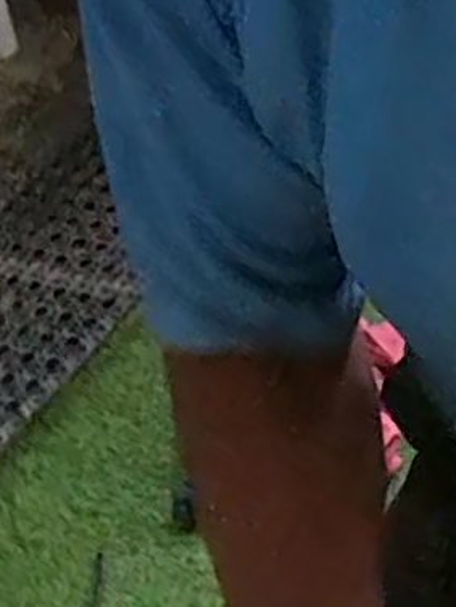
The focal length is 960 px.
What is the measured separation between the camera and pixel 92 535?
0.861m

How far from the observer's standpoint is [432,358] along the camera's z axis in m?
0.330

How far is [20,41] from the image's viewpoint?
1.590 meters

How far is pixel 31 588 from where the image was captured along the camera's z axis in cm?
82.7

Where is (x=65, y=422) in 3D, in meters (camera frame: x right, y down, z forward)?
(-0.165, 0.122, 0.982)

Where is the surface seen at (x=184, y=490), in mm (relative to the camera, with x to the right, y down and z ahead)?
(-41, 174, 889)

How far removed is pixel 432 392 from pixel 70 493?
2.004 ft

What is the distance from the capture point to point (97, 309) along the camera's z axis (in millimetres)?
1136

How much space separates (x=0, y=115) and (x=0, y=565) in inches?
33.52

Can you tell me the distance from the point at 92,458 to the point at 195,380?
529 millimetres

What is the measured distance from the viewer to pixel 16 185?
1.407 m

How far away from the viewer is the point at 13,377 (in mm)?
1072

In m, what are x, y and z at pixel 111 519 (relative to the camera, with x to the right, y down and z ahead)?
(-0.107, 0.197, 0.872)

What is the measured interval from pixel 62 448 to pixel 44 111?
709 mm

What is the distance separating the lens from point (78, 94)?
5.210 ft

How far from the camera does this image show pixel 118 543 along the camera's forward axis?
0.853 meters

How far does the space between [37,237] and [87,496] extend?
0.517 m

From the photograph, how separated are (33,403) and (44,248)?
325 mm
